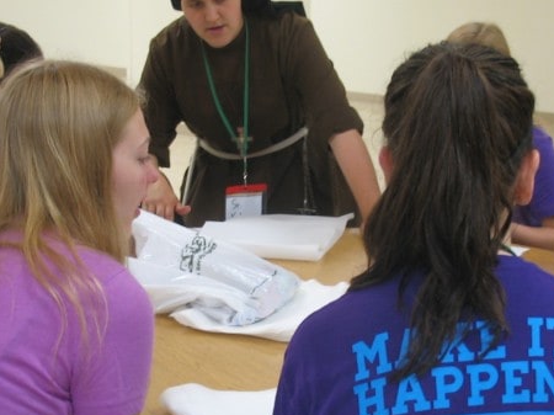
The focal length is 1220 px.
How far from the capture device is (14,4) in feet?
40.3

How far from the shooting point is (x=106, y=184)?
1.70 m

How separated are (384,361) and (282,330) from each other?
3.20ft

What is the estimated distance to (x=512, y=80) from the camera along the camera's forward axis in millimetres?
1380

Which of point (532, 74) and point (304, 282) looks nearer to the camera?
point (304, 282)

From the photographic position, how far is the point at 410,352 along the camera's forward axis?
1.26 metres

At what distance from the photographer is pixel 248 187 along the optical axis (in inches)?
123

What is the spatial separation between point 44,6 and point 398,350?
1136 cm

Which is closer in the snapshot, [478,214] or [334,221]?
[478,214]

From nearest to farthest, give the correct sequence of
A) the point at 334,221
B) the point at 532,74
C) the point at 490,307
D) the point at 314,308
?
1. the point at 490,307
2. the point at 314,308
3. the point at 334,221
4. the point at 532,74

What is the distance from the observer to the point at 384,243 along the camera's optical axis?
1342 millimetres

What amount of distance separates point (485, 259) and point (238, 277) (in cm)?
115

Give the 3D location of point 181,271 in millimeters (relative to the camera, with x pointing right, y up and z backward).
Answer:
(-192, -129, -2467)

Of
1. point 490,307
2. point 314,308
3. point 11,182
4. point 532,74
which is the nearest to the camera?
point 490,307

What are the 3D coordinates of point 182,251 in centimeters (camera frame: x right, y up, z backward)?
(-19, -9, -251)

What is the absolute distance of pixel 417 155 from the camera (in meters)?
1.33

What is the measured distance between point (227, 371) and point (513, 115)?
35.3 inches

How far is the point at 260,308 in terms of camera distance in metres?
2.33

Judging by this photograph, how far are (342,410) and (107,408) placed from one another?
0.41 m

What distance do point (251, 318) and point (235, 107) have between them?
1.08 metres

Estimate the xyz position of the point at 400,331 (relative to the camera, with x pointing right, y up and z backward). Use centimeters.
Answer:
(13, -13, -129)

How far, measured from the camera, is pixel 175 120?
3421mm

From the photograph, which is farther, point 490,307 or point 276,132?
point 276,132
